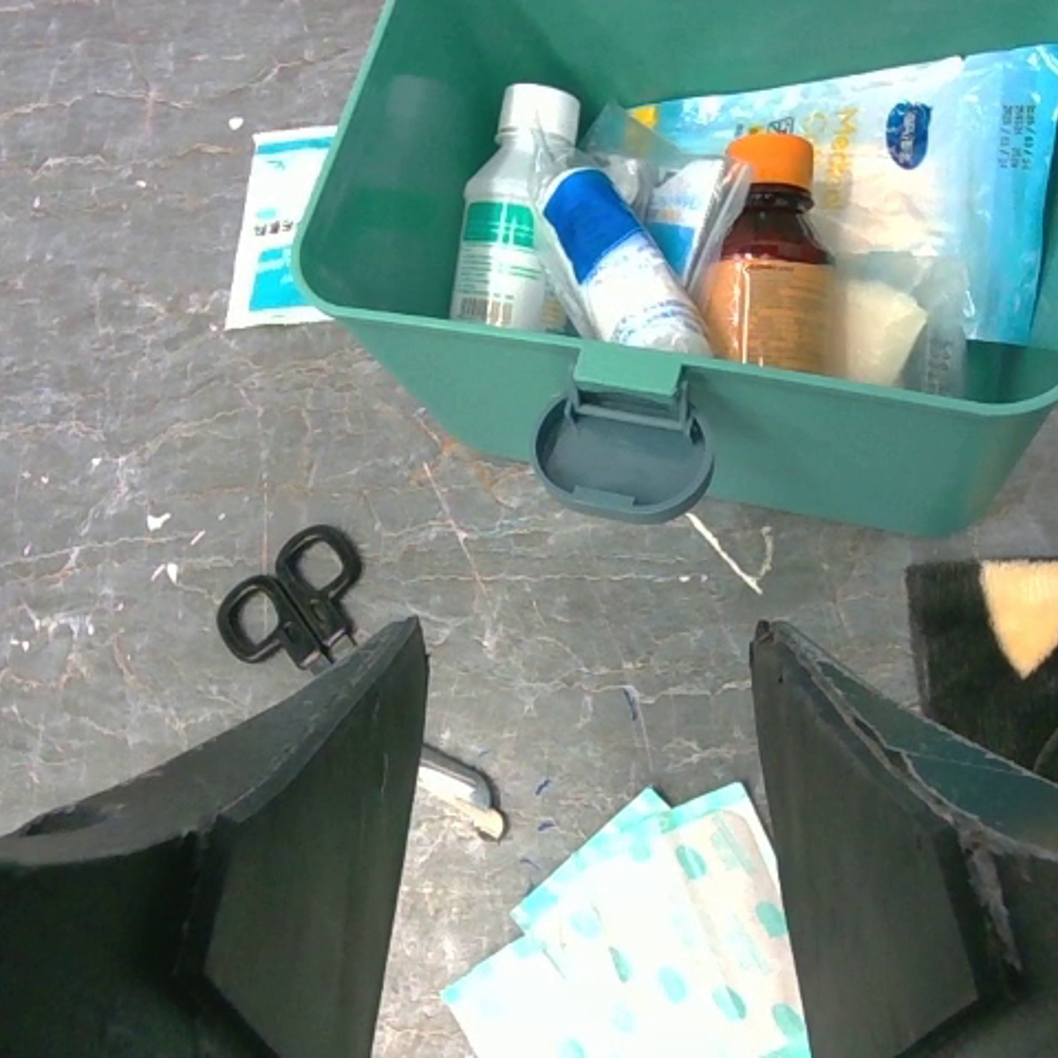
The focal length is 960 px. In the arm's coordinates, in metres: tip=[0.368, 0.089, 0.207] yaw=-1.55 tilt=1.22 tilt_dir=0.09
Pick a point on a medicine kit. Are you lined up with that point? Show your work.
Medicine kit: at (836, 452)
Spot straight below the gripper: (703, 758)
Error right in the picture ≈ 0.048 m
Error up in the picture ≈ 0.076 m
Picture right, in the arm's axes = (cos(yaw), sin(yaw)) = (cos(-1.55), sin(-1.55)) = (0.021, -1.000)
Picture up, in the arm's axes = (-sin(yaw), cos(yaw)) = (1.000, 0.021)
Move = error right * picture right + error up * picture up = 0.048 * (0.021, -1.000) + 0.076 * (1.000, 0.021) = (0.077, -0.046) m
Goal = tip + move = (0.368, 0.089) + (0.077, -0.046) = (0.445, 0.043) m
Distance to move = sqrt(0.077^2 + (-0.046)^2) = 0.090 m
Lined up (within 0.02 m)? 0.090 >= 0.02, so no
